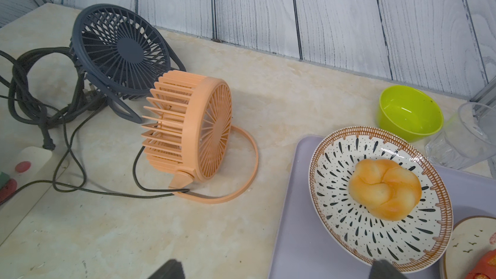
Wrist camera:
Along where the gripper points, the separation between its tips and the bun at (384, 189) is 0.161 meters.
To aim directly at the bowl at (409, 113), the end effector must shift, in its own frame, down.
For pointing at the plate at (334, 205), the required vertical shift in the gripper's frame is down.
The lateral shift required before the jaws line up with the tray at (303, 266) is 0.032 meters to the right.
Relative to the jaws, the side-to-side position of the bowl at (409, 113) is 0.257 meters to the right.
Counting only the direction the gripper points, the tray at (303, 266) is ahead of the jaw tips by 0.106 meters.
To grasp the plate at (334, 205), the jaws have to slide right.
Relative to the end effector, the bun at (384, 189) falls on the right.
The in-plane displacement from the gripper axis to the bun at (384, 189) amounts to 0.143 meters to the right and 0.081 meters down.
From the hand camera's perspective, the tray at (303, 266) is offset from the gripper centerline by 0.154 meters down.
